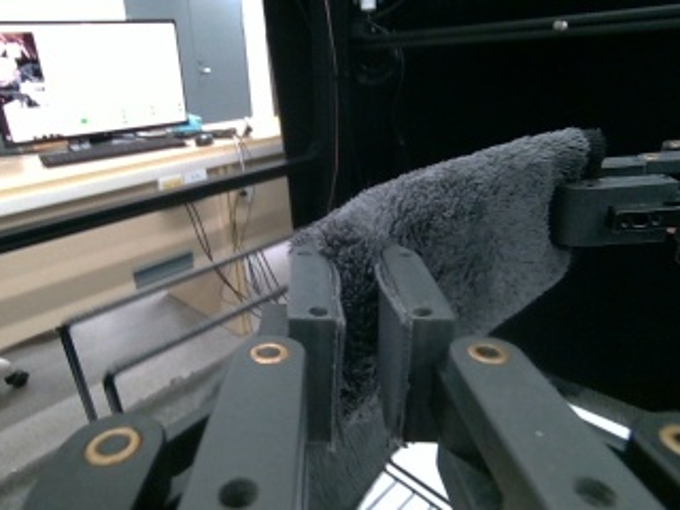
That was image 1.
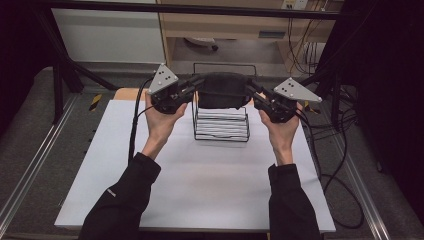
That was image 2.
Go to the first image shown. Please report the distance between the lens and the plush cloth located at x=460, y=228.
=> approx. 0.15 m
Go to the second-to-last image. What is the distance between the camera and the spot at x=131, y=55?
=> approx. 1.52 m
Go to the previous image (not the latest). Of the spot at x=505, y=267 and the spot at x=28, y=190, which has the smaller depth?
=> the spot at x=505, y=267
